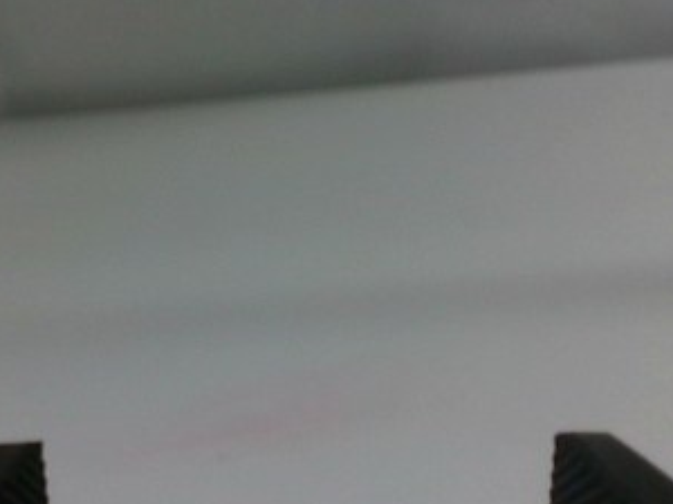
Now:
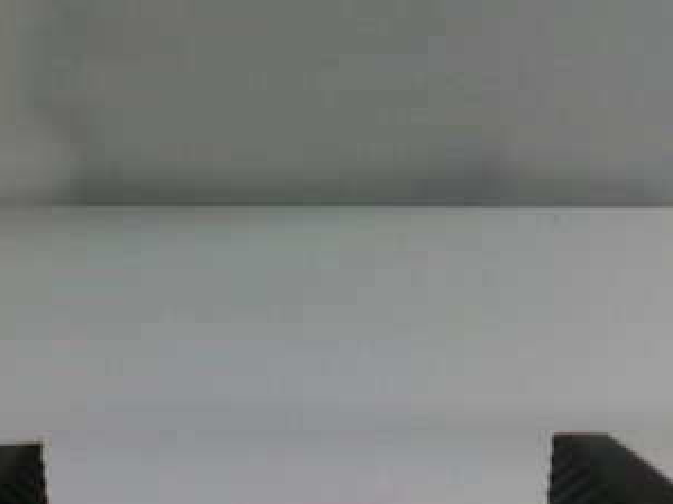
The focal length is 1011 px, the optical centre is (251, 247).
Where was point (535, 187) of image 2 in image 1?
[468, 57]
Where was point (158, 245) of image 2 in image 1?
[92, 153]
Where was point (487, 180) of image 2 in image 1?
[421, 55]
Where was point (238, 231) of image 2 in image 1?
[174, 132]
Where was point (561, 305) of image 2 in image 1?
[501, 174]
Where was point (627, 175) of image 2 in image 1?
[559, 36]
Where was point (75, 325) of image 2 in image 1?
[13, 243]
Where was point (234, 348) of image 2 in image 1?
[177, 249]
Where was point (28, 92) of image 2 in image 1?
out of view
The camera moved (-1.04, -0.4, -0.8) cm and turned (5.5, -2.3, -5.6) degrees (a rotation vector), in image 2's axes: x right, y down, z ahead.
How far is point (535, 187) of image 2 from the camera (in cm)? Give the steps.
In image 1: (468, 57)
Lens distortion: small
Without the rotation = (468, 57) rotated by (-5.5, 2.3, 5.6) degrees = (521, 178)
Shift in x = 521 - 535 = -14 px
Pixels from centre = 521 - 251 = 270 px
Depth = (focal length * move right - pixels from centre * move ahead) / shift = (1011 * (-1.04) - 270 * (-0.8)) / (-14) = (-1051.44 - (-216)) / (-14) = -835.44 / (-14) = 59.7 cm
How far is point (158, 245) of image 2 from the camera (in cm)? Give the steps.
In image 1: (92, 153)
Lens distortion: small
Without the rotation = (92, 153) rotated by (-5.5, 2.3, 5.6) degrees = (139, 237)
Shift in x = 139 - 158 = -19 px
Pixels from centre = 139 - 251 = -112 px
Depth = (focal length * move right - pixels from centre * move ahead) / shift = (1011 * (-1.04) - (-112) * (-0.8)) / (-19) = (-1051.44 - 89.6) / (-19) = -1141.04 / (-19) = 60.1 cm
